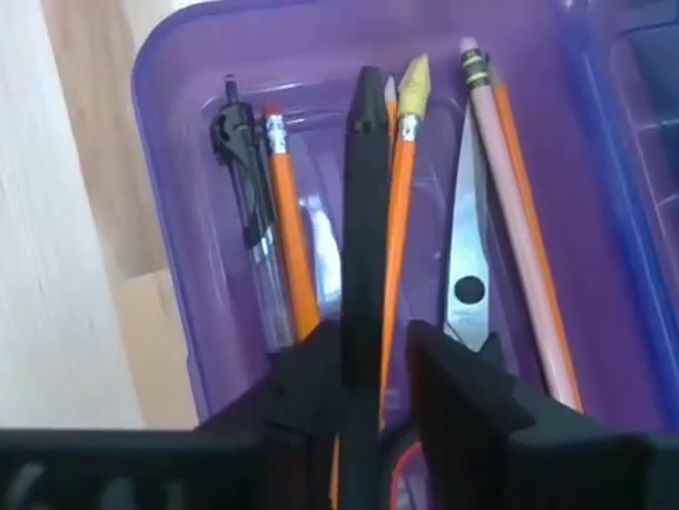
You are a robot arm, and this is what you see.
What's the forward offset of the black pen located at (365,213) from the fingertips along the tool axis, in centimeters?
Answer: Approximately 1.0 cm.
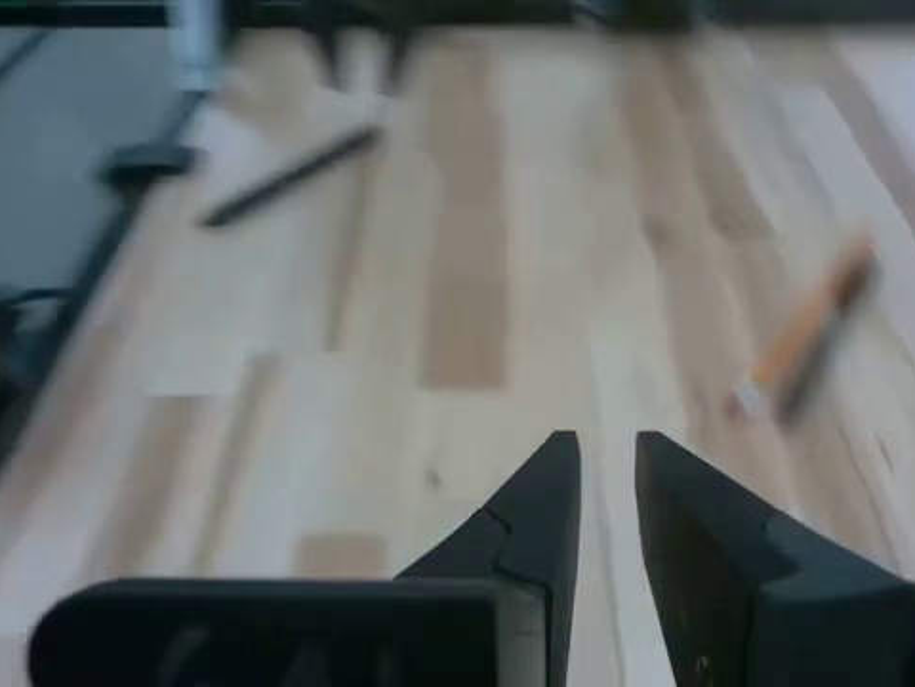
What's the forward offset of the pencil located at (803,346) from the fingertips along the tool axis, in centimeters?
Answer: Approximately 22.1 cm.
